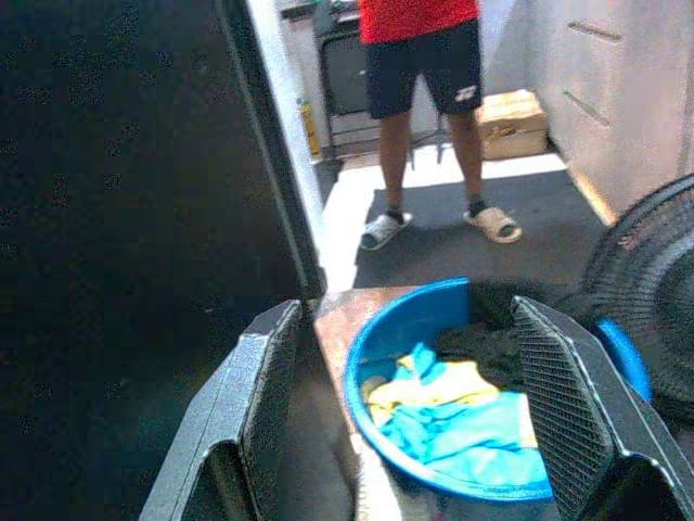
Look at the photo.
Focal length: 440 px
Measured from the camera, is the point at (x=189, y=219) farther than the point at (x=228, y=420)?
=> Yes.
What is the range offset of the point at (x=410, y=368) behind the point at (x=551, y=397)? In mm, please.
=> 522
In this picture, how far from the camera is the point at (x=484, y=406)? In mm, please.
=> 538
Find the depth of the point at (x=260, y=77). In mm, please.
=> 1147
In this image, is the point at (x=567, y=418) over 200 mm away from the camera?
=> No.
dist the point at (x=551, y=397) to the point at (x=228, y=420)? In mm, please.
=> 63
